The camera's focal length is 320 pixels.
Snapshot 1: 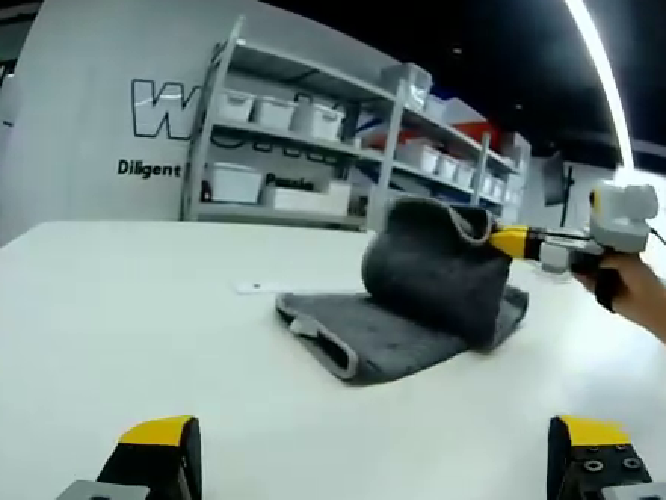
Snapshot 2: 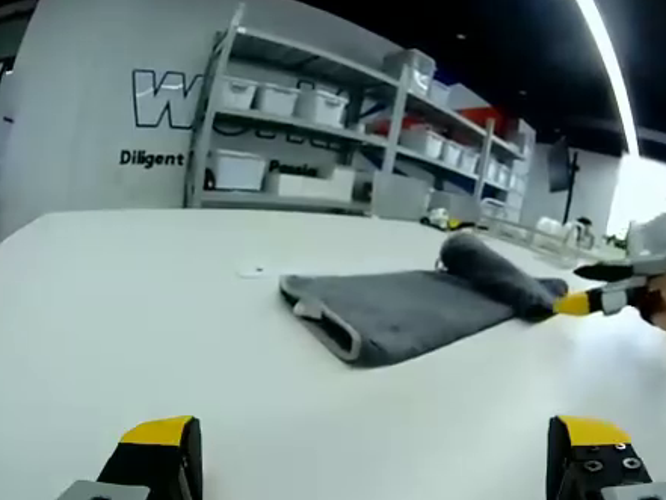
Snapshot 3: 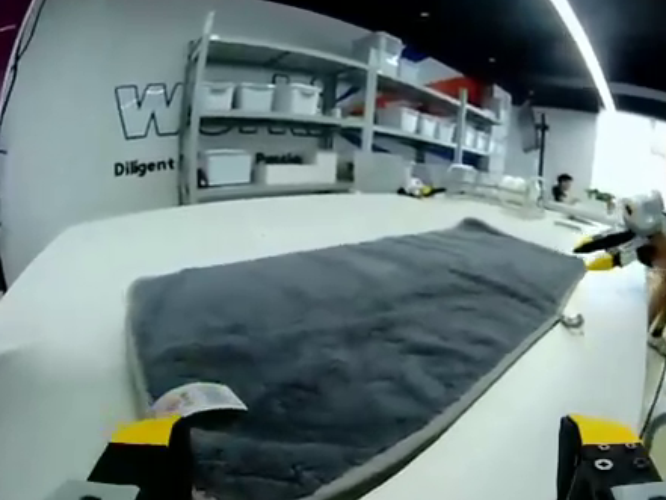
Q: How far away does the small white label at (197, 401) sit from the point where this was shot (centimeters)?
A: 15.0 cm
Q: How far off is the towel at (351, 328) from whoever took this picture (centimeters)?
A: 25.6 cm
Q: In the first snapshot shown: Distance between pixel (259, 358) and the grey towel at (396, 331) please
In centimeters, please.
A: 13.5 cm
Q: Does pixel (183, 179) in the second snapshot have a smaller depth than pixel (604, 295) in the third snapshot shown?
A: no
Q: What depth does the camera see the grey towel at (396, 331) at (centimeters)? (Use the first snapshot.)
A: 30.1 cm
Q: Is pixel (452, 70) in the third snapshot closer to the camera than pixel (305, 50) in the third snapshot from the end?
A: no
